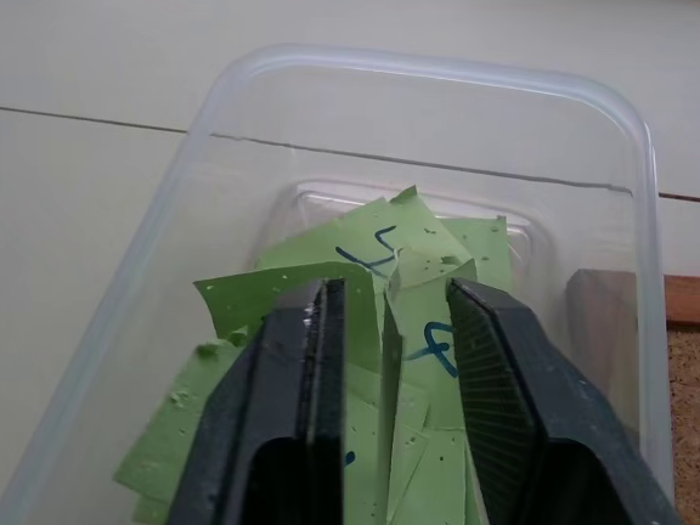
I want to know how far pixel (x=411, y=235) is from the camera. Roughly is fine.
Close to 16 cm.

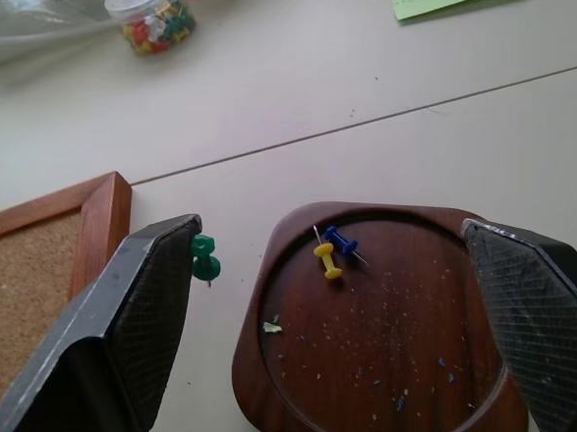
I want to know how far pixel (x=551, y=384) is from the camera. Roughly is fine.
Close to 7 cm.

